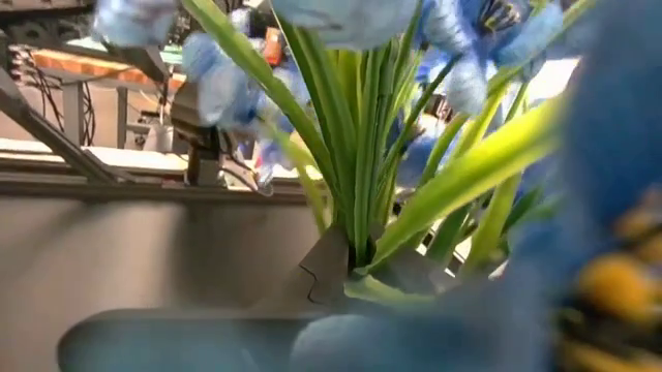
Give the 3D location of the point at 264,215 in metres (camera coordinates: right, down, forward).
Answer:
(-0.107, 0.053, 0.558)

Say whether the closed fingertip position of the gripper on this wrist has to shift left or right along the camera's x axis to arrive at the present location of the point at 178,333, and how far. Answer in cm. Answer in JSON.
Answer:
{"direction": "left", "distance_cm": 2.6}

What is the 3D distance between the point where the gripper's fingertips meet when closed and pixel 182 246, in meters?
0.391

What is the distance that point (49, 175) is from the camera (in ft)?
1.569

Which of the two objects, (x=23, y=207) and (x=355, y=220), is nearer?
(x=355, y=220)

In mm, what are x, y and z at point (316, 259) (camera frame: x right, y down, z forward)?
(-3, 18, 78)

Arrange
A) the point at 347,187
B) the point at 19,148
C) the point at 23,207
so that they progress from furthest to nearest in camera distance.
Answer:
the point at 19,148 > the point at 23,207 > the point at 347,187

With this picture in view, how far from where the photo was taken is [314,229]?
554 millimetres

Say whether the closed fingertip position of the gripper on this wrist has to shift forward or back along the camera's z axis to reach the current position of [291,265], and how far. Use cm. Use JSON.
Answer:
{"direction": "forward", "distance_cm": 34.8}

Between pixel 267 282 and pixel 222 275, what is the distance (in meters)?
0.054

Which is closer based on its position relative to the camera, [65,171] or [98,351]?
[98,351]

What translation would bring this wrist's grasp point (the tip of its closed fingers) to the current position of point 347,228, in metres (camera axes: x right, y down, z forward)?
(-0.005, -0.005, -0.012)

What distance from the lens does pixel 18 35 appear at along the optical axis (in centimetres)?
22.1

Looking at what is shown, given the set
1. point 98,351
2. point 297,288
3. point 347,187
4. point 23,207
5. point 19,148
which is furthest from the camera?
point 19,148

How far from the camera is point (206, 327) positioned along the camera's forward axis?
35 mm

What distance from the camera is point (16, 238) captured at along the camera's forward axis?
0.379 metres

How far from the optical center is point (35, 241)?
1.256 feet

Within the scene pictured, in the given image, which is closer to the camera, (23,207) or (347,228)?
(347,228)

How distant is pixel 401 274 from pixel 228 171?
52.6cm

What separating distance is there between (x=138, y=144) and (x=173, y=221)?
238.6cm

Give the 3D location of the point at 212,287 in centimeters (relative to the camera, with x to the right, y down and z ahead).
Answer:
(-13.3, 11.9, 38.2)

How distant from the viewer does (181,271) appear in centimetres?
39.5

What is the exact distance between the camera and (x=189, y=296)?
0.362m

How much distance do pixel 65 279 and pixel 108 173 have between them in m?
0.198

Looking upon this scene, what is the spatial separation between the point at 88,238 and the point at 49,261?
0.174ft

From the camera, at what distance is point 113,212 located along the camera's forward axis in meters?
0.468
